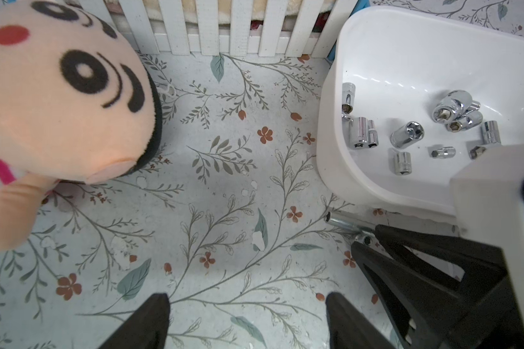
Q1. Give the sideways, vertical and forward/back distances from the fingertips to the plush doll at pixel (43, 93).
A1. Left 100 mm, up 78 mm, forward 48 mm.

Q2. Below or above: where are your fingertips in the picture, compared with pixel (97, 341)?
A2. Above.

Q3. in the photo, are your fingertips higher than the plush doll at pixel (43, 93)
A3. No.

